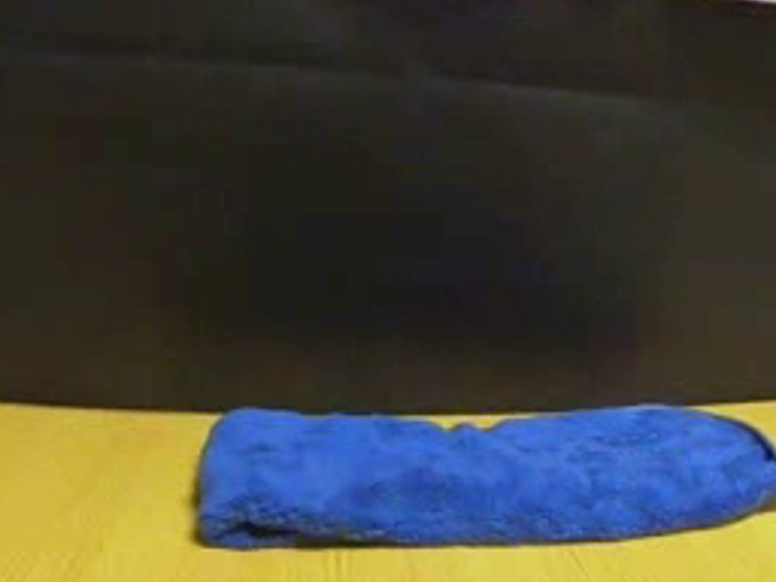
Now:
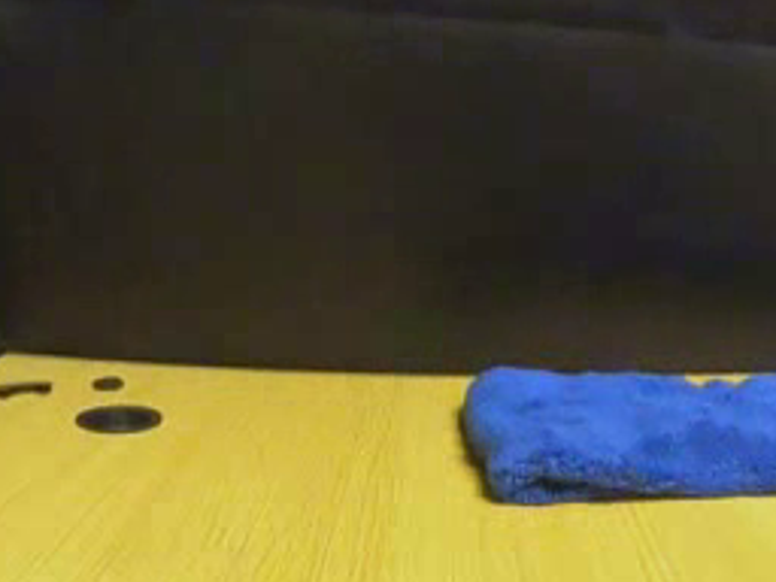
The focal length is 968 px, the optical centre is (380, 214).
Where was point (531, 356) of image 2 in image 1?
[281, 397]
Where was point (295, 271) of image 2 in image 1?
[41, 309]
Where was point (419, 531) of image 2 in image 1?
[119, 572]
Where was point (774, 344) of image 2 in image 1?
[531, 380]
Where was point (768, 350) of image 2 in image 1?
[525, 386]
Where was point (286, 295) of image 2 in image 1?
[34, 333]
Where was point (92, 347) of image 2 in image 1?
out of view
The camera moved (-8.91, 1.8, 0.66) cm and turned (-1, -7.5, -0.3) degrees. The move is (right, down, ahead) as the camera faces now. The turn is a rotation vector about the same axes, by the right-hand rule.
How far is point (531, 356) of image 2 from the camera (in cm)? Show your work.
In image 1: (281, 397)
Lens distortion: too large to triangulate
Estimated depth ~ 66.0 cm
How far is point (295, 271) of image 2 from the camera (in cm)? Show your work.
In image 1: (41, 309)
Lens distortion: too large to triangulate
Estimated depth ~ 64.1 cm
